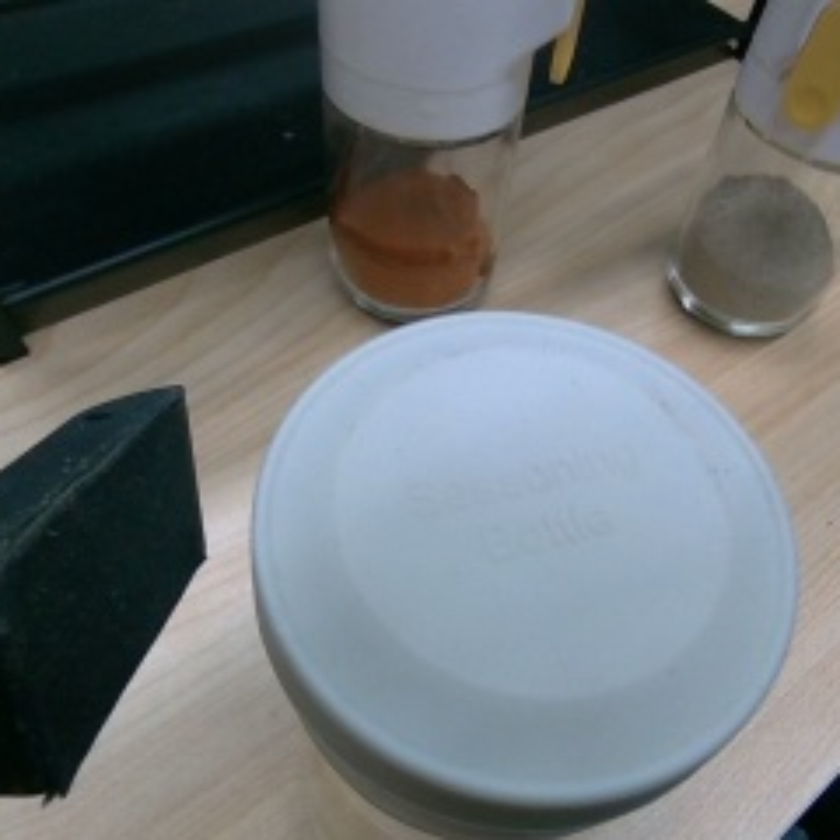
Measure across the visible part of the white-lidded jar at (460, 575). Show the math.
Actual span ≈ 5.4 cm
Edges: (253, 575), (796, 575)
Span in pixels = 796 - 253 = 543 px
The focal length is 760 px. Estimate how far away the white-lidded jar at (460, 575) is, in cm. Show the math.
Depth = focal length · actual span / span in pixels = 760 · 5.4 / 543 = 7.6 cm
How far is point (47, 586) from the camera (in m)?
0.068
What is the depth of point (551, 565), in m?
0.075
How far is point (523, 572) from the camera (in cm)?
7.4
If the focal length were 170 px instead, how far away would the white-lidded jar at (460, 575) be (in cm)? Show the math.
Depth = focal length · actual span / span in pixels = 170 · 5.4 / 543 = 1.7 cm
